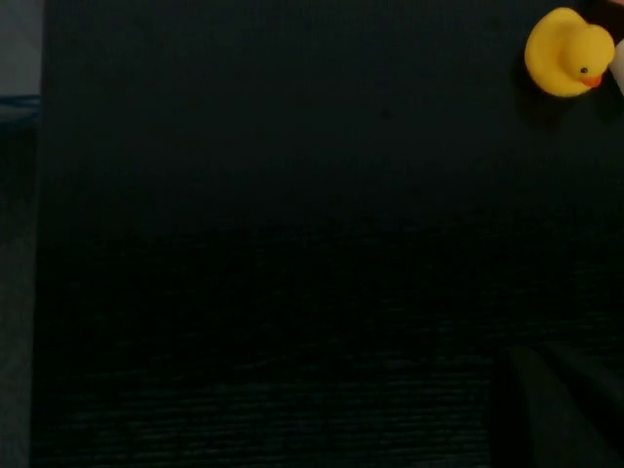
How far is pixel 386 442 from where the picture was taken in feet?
1.104

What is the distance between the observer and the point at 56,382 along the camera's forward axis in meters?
0.335

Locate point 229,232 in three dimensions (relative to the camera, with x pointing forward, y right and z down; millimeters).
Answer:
(361, -52, -4)

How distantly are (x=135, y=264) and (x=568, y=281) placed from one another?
263mm

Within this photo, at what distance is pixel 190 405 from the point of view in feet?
1.100

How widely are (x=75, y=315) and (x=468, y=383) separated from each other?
23.1 centimetres

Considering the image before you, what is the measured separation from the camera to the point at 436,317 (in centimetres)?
35.6

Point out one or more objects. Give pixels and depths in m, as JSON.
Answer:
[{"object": "yellow duck", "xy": [565, 40], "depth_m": 0.375}]

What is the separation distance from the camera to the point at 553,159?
15.22 inches

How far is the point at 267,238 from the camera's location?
1.188 ft

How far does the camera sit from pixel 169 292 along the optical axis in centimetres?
35.0

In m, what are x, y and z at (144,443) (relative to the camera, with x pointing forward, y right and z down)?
(0.329, -0.093, 0.112)

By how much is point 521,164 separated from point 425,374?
0.149 metres

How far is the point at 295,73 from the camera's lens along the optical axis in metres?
0.391

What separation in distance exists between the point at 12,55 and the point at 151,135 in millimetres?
687
